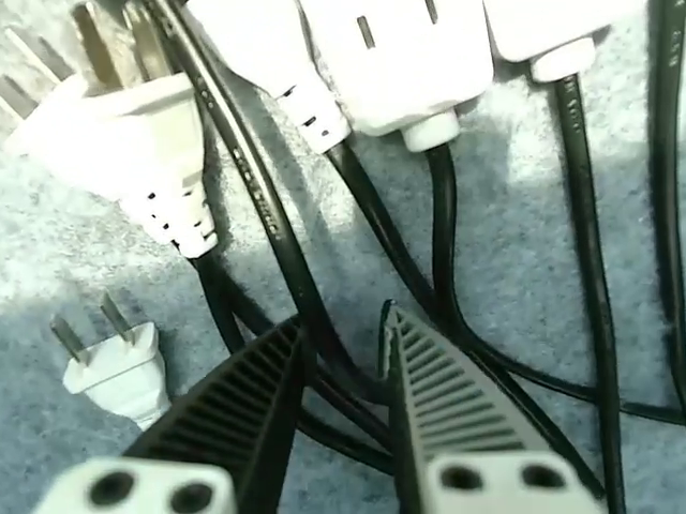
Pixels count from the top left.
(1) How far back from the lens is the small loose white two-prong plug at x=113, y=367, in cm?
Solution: 12.5 cm.
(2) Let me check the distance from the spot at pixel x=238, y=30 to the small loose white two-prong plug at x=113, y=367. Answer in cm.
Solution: 8.8 cm.
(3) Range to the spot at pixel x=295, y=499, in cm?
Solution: 16.2 cm.
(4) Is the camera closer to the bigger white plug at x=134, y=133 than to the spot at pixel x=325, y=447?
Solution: Yes.
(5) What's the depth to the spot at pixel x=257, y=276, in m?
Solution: 0.128 m.
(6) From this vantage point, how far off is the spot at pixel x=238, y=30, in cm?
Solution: 9.5 cm.
